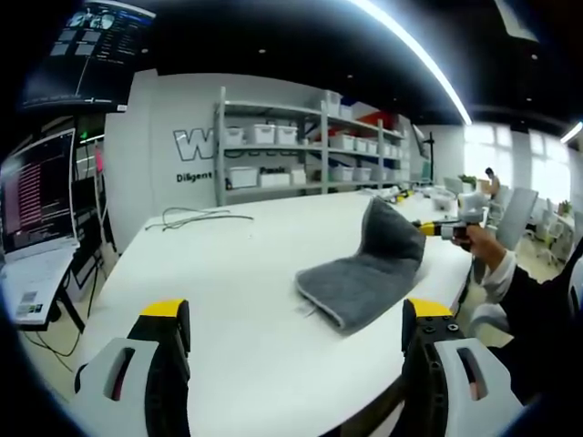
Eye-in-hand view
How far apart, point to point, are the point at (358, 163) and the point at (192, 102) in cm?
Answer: roughly 360 cm
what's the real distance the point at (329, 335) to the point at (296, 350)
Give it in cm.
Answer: roughly 6 cm
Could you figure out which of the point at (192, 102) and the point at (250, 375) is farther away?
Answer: the point at (192, 102)
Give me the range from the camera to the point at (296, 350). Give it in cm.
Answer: roughly 22 cm
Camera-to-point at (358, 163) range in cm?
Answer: roughly 418 cm
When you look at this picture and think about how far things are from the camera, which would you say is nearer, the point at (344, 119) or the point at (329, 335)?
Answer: the point at (329, 335)
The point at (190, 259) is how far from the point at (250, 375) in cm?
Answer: roughly 39 cm
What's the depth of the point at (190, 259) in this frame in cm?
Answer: roughly 48 cm
